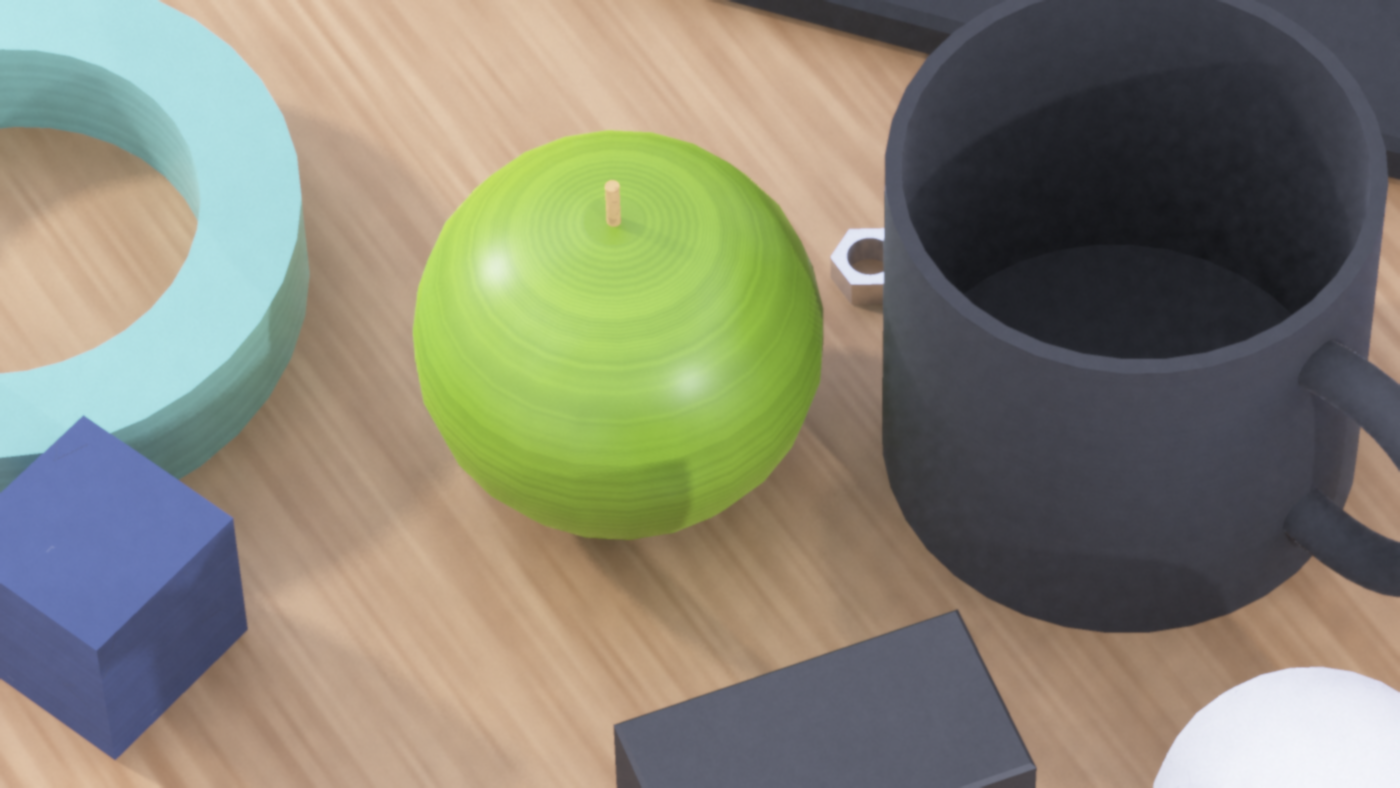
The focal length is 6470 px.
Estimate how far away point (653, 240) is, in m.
1.142
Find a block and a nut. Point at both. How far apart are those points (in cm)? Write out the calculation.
Block: pixel (112, 586), depth ≈ 113.9 cm
Nut: pixel (853, 253), depth ≈ 122.0 cm
Difference in the image plane ≈ 14.6 cm
Depth difference = 122.0 - 113.9 = 8.1 cm
Distance = √(difference in the image plane² + depth difference²) = √(14.6² + 8.1²) = 16.7 cm
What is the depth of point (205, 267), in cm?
119.5
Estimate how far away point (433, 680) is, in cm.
117.0
